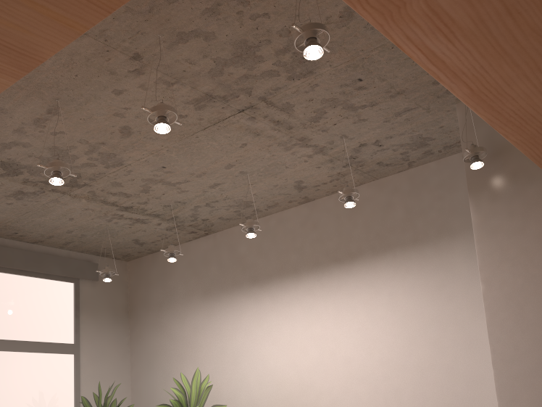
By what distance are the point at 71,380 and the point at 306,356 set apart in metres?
2.32

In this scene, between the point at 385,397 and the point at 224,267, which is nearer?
the point at 385,397

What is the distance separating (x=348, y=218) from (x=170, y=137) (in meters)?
1.67

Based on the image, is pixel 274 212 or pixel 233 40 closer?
pixel 233 40

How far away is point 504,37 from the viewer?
2154 mm

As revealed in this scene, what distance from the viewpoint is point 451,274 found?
4397mm

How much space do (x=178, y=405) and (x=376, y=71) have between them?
277 centimetres

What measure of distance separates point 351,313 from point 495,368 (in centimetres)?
159

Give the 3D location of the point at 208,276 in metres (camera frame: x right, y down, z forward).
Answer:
(-0.58, 0.67, 5.91)

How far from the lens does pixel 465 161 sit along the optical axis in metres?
3.62

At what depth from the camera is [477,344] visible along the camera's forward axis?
13.7ft

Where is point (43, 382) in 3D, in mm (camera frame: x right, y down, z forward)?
(-2038, 1589, 5562)

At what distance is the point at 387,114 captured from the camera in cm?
396

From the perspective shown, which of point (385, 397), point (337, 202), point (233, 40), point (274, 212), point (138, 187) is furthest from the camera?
point (274, 212)

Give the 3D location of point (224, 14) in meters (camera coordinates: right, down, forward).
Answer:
(-0.20, -0.82, 2.95)

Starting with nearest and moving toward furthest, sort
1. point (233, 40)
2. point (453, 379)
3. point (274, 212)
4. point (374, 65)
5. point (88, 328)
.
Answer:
point (233, 40)
point (374, 65)
point (453, 379)
point (274, 212)
point (88, 328)

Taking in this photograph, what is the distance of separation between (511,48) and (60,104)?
2379 mm

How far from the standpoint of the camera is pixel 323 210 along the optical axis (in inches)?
206

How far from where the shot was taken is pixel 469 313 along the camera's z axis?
4.25 m

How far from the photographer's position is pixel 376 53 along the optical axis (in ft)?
10.9

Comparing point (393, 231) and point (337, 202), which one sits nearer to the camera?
point (393, 231)

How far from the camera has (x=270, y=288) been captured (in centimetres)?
540

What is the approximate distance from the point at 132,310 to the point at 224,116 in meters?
3.31
